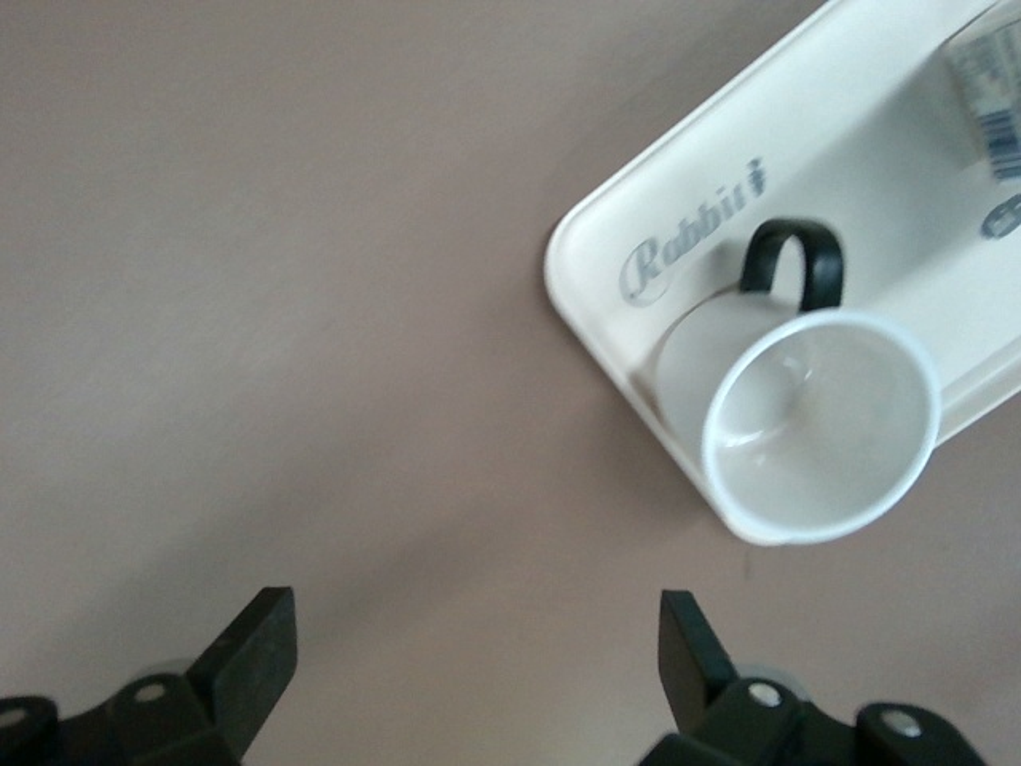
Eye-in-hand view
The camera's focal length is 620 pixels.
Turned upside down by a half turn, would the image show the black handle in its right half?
no
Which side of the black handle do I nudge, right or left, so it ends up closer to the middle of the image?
right
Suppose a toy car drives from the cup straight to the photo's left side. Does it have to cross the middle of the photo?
yes
